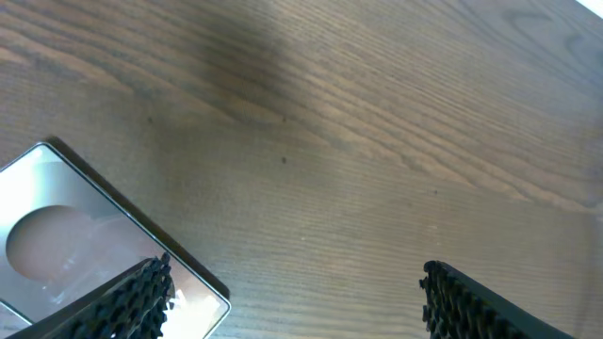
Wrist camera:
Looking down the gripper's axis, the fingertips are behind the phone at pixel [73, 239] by 78 millimeters.
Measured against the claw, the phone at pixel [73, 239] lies left.
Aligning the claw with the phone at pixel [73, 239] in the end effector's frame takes 142 millimeters to the left and 49 millimeters down.
